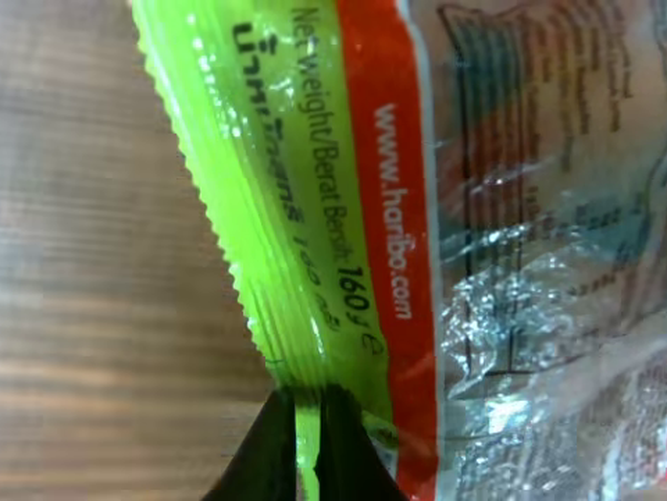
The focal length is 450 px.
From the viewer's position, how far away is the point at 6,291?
7.2cm

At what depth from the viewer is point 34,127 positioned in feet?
0.206

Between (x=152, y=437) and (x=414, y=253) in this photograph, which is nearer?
(x=414, y=253)

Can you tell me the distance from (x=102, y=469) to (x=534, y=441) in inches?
3.75

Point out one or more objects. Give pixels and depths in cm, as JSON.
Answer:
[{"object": "bag", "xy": [423, 209], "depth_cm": 7.0}]

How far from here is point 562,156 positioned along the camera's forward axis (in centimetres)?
7.2

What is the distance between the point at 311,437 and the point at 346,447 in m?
0.023

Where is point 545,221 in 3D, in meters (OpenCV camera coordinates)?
(0.035, -0.005, 0.076)

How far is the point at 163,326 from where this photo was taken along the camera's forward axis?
0.276ft

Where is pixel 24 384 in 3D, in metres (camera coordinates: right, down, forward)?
(-0.059, 0.025, 0.082)

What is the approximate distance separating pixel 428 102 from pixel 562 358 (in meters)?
0.058

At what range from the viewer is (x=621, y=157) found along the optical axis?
75mm

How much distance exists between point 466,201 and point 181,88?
0.045 m

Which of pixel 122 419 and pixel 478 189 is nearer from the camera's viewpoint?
pixel 478 189

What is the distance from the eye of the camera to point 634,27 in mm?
69

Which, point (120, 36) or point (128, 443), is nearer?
point (120, 36)

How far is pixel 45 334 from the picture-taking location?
0.256 feet

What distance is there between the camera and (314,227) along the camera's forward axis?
0.070m
